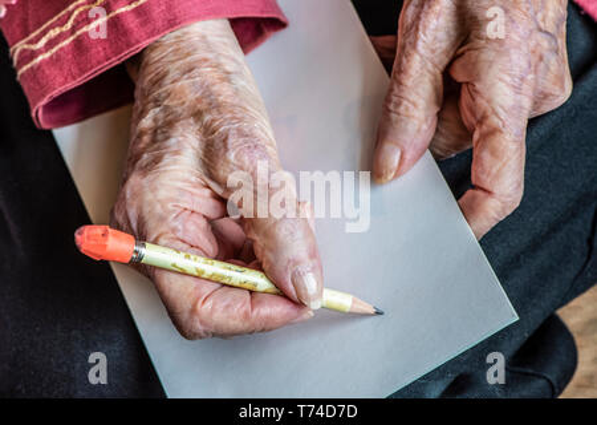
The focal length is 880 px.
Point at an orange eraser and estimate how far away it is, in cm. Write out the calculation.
Position in the image: (105, 243)
Edges: (74, 235), (133, 250)
Size in pixels = √((133 - 74)² + (250 - 235)²) = 61 px
Real size ≈ 2.6 cm
Depth = focal length × real size / size in pixels = 880 × 2.6 / 61 = 37.5 cm
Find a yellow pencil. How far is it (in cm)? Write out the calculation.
Position in the image: (197, 266)
Edges: (74, 234), (382, 314)
Size in pixels = √((382 - 74)² + (314 - 234)²) = 318 px
Real size ≈ 14.6 cm
Depth = focal length × real size / size in pixels = 880 × 14.6 / 318 = 40.4 cm
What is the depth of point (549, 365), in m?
0.509
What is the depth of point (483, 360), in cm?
45.3
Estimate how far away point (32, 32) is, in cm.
47.3
